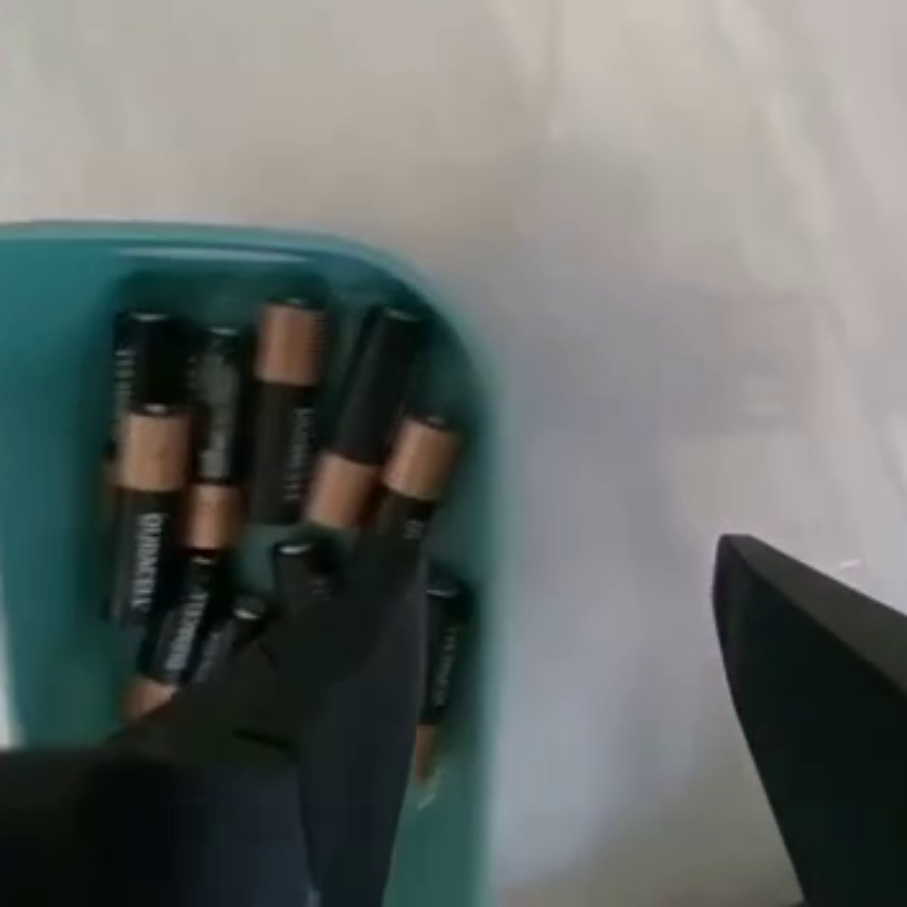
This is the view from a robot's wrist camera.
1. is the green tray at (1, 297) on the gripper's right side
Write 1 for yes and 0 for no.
0
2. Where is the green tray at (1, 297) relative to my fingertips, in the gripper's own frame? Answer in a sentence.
Move 98 mm to the left, 29 mm up and 49 mm forward.
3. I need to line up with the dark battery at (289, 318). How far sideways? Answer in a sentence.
With respect to the gripper tips, the lateral displacement of the dark battery at (289, 318) is 52 mm to the left.
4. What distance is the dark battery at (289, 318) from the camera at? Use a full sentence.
The camera's distance to the dark battery at (289, 318) comes out to 167 mm.
